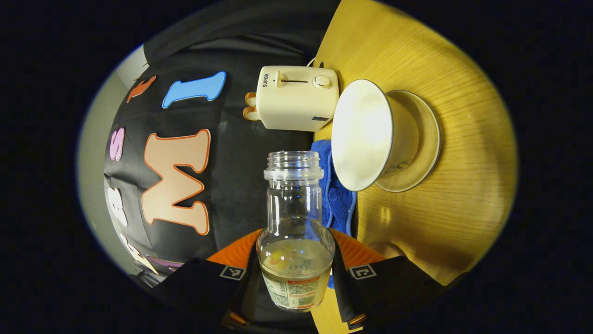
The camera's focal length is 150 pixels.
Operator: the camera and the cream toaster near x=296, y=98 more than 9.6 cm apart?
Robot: yes
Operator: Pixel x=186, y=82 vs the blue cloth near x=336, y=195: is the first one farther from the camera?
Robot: yes
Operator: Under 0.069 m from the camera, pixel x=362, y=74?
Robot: no
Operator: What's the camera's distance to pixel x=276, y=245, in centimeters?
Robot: Estimated at 8.0 cm.
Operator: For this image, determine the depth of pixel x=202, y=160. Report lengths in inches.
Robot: 14.9 in from the camera.
